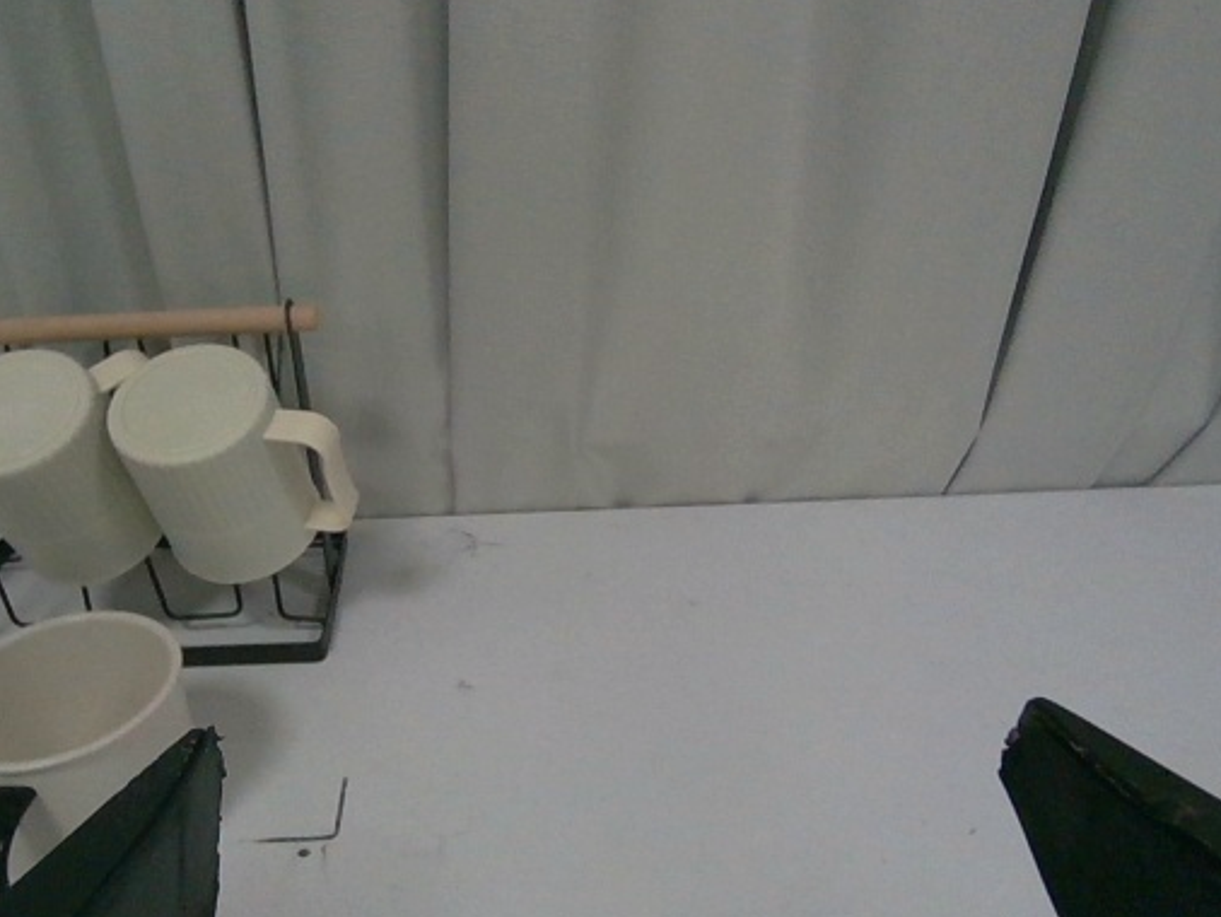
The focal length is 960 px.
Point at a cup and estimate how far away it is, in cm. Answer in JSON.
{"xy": [211, 447], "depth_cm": 42.1}
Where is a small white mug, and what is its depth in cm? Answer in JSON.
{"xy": [71, 705], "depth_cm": 42.9}
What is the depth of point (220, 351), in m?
0.453
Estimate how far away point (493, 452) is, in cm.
61.8
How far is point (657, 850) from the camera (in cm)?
40.9
